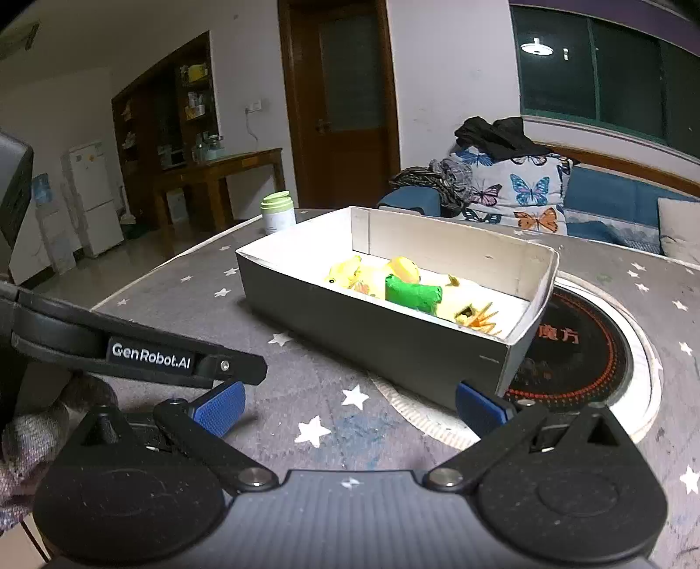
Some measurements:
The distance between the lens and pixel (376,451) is 20.6 cm.
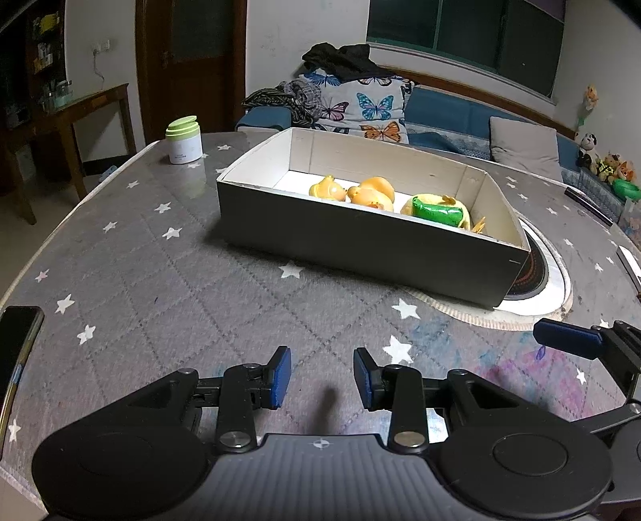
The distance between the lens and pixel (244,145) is 50.9 cm.
